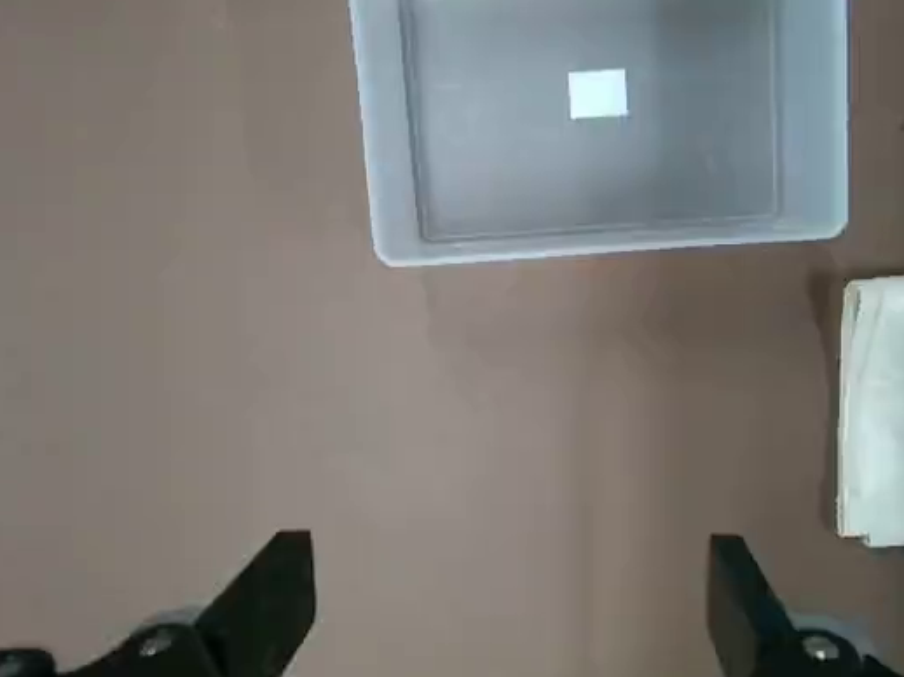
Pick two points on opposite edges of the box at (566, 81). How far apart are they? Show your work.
Actual size ≈ 32.5 cm
Edges: (358, 81), (847, 81)
Apparent size = 847 - 358 = 489 px
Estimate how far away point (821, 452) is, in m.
0.588
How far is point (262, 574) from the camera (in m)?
0.120
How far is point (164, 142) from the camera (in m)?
0.548
